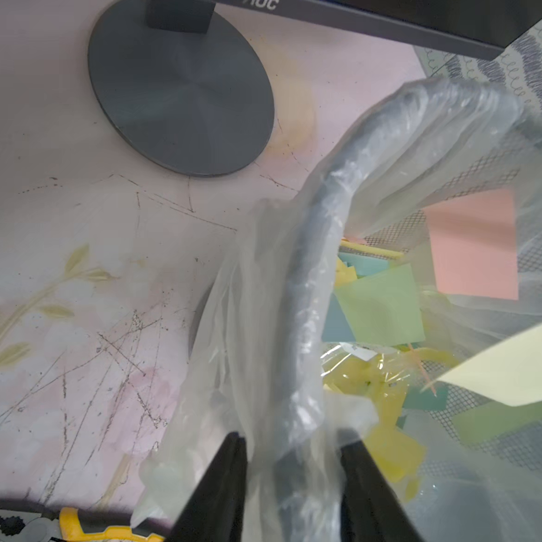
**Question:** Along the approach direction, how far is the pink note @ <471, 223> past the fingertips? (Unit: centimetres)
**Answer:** ~12.5 centimetres.

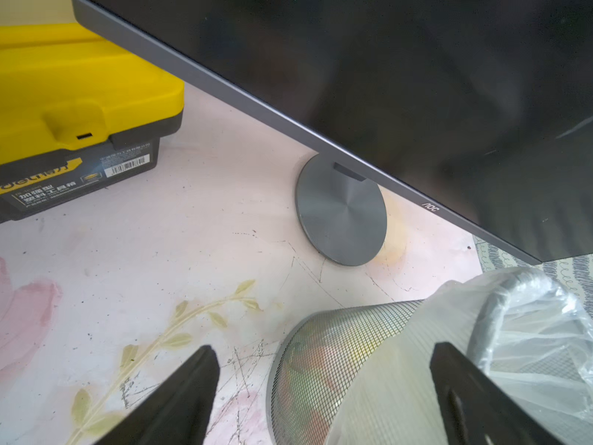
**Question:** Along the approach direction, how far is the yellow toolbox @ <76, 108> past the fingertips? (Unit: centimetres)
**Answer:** ~10.4 centimetres.

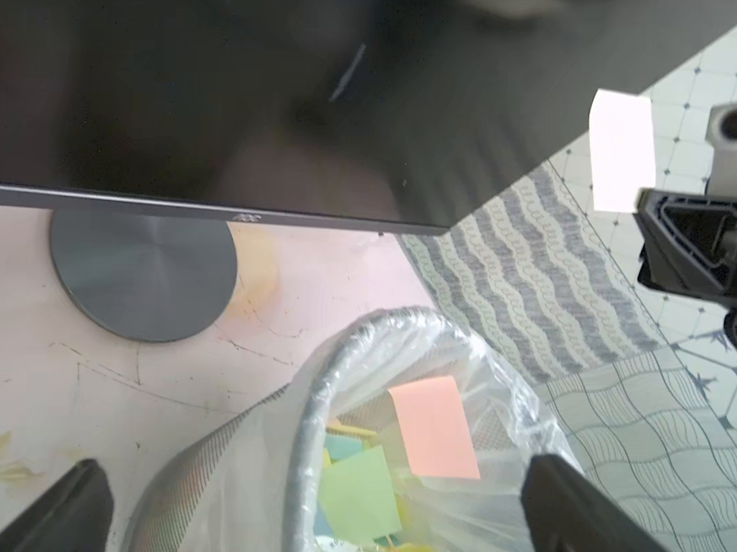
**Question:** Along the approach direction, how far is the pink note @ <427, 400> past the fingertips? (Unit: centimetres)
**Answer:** ~17.1 centimetres.

